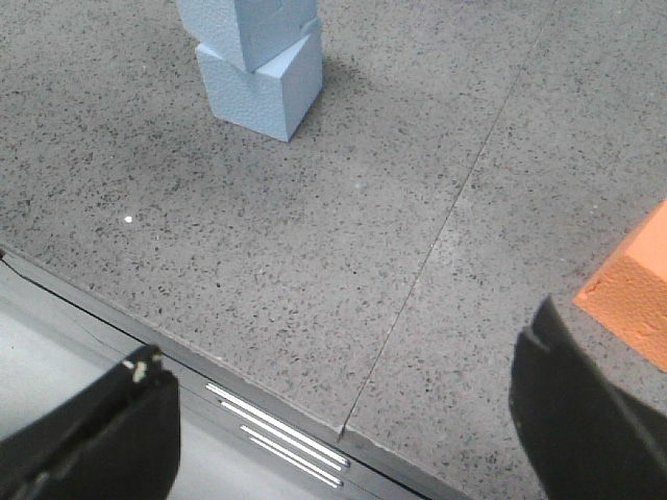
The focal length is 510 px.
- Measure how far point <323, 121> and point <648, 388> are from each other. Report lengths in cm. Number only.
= 25.5
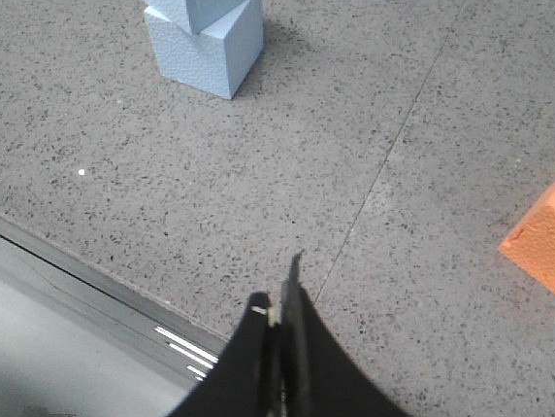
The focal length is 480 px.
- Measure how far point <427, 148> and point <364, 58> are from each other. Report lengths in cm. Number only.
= 9.2
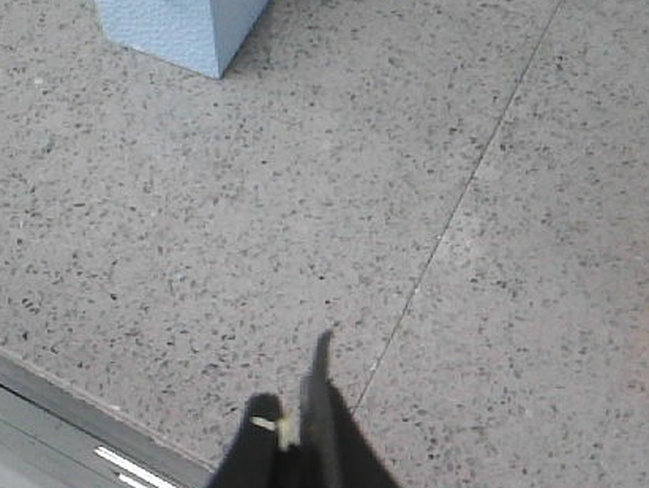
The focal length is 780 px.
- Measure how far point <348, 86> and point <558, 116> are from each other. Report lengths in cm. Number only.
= 9.4
